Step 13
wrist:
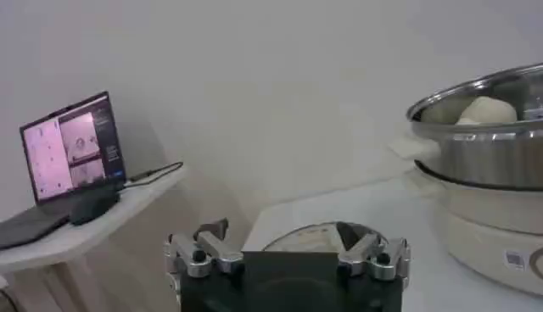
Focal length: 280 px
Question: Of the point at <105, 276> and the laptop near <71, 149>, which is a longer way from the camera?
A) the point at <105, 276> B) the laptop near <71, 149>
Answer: A) the point at <105, 276>

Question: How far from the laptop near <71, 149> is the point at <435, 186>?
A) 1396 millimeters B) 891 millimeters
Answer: B) 891 millimeters

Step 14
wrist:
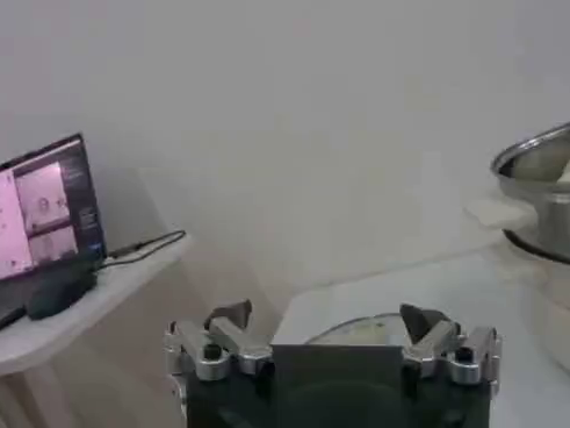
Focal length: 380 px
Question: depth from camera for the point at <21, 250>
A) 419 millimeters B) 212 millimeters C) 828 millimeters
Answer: C) 828 millimeters

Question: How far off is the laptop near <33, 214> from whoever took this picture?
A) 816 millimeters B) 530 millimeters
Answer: A) 816 millimeters

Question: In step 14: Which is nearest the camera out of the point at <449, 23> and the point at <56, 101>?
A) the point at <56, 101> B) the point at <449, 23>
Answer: B) the point at <449, 23>

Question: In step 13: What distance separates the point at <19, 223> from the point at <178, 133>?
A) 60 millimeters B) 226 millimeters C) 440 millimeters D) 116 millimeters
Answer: C) 440 millimeters

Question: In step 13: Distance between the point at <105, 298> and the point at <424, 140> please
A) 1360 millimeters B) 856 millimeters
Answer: A) 1360 millimeters

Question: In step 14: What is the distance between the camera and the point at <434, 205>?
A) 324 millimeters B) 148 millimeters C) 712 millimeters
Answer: C) 712 millimeters

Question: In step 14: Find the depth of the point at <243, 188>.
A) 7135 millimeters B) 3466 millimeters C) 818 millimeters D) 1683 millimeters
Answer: C) 818 millimeters

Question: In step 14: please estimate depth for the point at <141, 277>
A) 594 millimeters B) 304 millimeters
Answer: A) 594 millimeters

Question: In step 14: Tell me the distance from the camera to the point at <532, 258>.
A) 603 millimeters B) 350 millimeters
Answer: B) 350 millimeters

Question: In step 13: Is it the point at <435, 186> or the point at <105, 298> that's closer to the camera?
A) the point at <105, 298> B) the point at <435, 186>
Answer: B) the point at <435, 186>

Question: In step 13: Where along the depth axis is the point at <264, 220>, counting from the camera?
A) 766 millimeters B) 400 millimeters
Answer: A) 766 millimeters

